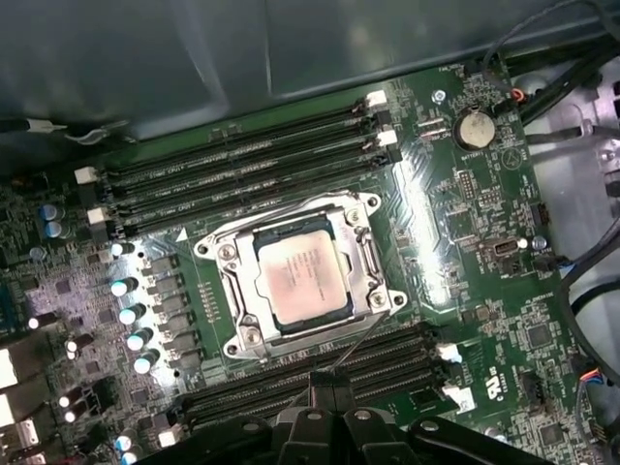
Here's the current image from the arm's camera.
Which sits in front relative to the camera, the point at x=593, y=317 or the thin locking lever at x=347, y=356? The thin locking lever at x=347, y=356.
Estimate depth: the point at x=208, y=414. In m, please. 0.20 metres.
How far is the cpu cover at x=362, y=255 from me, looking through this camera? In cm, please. 20 centimetres.
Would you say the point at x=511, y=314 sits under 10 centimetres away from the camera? No.
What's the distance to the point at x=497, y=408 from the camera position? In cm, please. 22 centimetres.
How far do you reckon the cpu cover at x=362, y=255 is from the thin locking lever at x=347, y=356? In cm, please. 5 centimetres.
